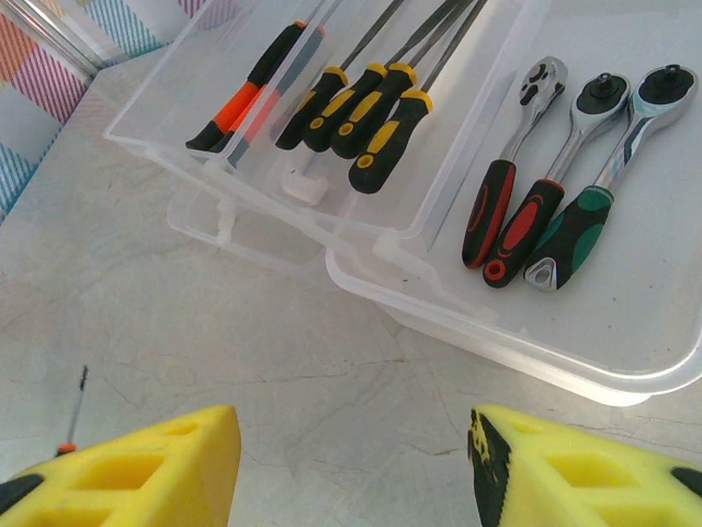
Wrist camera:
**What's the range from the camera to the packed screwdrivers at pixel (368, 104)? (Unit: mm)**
Its depth is about 226 mm.

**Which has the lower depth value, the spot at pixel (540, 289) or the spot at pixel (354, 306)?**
The closer one is the spot at pixel (540, 289).

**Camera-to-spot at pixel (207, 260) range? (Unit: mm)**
365 mm or so.

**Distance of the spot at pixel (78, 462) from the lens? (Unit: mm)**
67 mm, roughly.

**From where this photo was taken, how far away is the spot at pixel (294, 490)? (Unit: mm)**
The spot at pixel (294, 490) sits about 240 mm away.

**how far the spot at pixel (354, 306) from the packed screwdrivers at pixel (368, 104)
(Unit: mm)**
That's roughly 123 mm.

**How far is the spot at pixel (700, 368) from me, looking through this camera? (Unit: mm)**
Approximately 129 mm.

